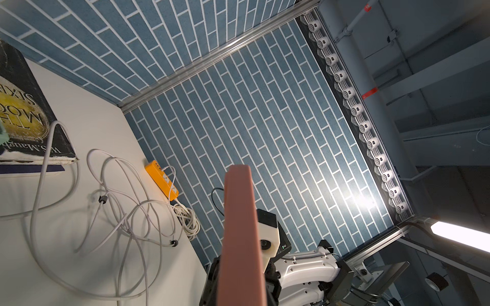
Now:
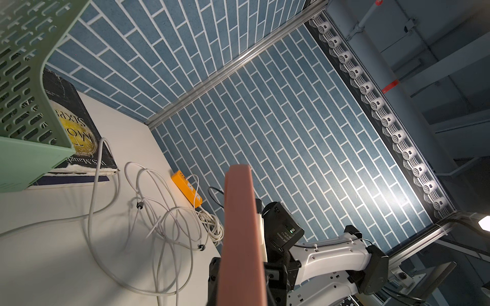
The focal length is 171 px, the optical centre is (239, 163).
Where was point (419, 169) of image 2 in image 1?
[388, 175]
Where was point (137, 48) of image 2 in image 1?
[107, 18]
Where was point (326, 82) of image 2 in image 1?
[311, 83]
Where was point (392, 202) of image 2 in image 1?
[361, 204]
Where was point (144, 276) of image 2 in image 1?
[104, 278]
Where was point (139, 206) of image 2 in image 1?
[102, 201]
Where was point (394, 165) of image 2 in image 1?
[366, 170]
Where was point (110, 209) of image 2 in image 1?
[65, 204]
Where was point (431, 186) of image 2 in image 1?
[396, 191]
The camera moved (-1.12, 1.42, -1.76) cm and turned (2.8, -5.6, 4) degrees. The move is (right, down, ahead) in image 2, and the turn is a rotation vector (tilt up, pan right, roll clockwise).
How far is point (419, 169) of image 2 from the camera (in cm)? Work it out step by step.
Match in image 1: (388, 175)
Lens distortion: small
Corrected for the turn = (388, 175) rotated by (-2.8, 5.6, -4) degrees = (422, 173)
Disparity in y = 173 - 169 = 4 px, too small to triangulate
Estimated depth ≈ 68.3 cm
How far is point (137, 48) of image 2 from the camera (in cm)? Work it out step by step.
Match in image 1: (107, 18)
Lens distortion: small, but non-square pixels can throw off triangulation
Estimated depth ≈ 44.0 cm
